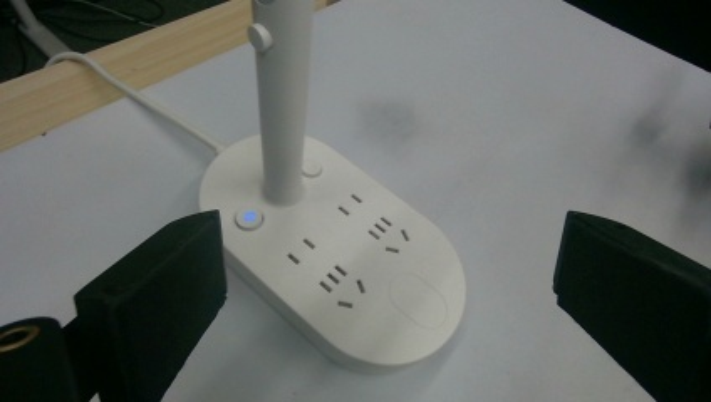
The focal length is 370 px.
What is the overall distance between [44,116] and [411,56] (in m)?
0.33

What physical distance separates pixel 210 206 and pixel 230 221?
16 millimetres

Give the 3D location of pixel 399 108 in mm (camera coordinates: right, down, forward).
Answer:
(40, -85, 331)

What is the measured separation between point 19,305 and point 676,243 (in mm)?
458

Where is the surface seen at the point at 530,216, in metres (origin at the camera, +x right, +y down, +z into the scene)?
(0.138, 0.012, 0.287)

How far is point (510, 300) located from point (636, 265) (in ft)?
0.63

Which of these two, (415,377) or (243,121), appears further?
(243,121)

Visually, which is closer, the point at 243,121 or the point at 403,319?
the point at 403,319

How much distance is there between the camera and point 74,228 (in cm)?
22.5

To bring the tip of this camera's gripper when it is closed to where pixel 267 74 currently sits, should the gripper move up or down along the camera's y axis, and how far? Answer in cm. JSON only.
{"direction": "up", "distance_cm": 5.8}

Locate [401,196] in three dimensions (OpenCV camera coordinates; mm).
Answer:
(35, -3, 278)

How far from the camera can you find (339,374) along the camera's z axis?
0.669 ft

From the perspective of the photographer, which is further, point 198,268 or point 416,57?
point 416,57

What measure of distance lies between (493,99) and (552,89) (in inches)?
3.07

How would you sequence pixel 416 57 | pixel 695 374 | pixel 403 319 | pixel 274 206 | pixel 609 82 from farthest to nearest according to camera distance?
pixel 609 82
pixel 416 57
pixel 274 206
pixel 403 319
pixel 695 374

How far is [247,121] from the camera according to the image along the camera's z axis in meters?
0.29

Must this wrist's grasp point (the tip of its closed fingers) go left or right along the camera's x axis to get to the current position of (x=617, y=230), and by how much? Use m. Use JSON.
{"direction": "right", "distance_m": 0.047}

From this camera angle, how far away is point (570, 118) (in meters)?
0.36

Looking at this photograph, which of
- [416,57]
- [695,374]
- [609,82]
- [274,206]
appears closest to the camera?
[695,374]

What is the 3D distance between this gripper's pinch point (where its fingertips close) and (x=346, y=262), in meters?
0.10

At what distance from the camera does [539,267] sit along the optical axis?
26.4 centimetres

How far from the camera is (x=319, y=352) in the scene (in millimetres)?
208

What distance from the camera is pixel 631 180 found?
1.074ft

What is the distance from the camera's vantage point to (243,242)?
8.07 inches

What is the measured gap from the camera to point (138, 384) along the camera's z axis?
6.0 cm

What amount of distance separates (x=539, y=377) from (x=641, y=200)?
0.20 m

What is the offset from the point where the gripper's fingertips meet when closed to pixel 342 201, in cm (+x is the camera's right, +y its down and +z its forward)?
(-1.8, -0.7, 11.5)
